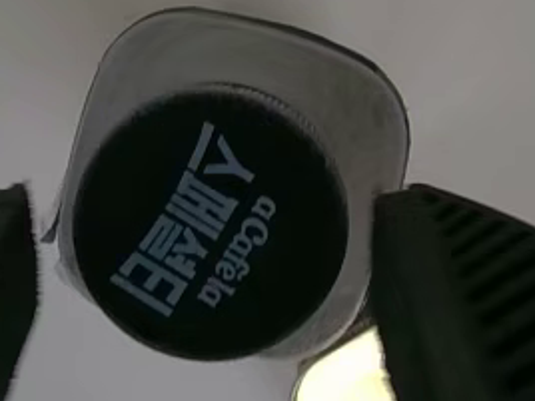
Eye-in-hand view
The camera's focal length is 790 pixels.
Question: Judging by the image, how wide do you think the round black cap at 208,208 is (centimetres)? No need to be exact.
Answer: Around 4 cm, I'd say.

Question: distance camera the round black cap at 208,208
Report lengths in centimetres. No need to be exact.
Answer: The depth is 11 cm.

